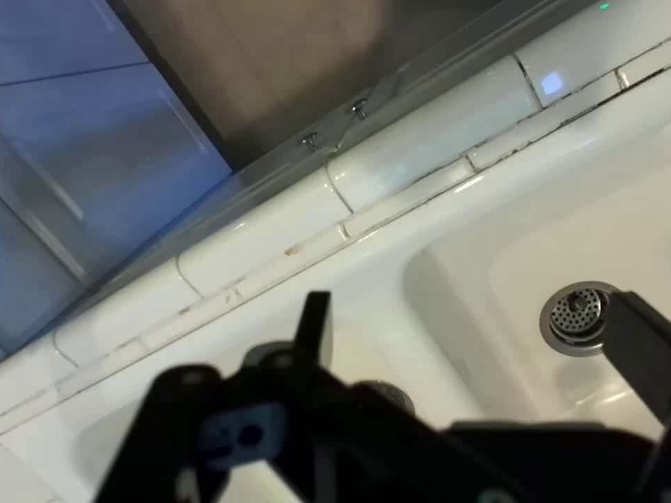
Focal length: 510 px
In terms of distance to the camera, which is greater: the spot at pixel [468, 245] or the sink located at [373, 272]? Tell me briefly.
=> The spot at pixel [468, 245], by depth.
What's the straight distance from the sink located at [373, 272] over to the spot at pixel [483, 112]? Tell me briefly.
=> That's roughly 15.9 cm.
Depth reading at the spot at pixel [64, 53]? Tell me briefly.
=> Maybe 96.0 cm.
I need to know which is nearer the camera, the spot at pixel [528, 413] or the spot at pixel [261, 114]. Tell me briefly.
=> The spot at pixel [528, 413] is closer.
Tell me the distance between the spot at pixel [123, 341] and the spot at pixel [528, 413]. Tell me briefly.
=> Roughly 52.4 cm in a straight line.
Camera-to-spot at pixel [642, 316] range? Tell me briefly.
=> Depth: 13.3 cm.
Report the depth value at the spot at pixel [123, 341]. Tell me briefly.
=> 49.4 cm.
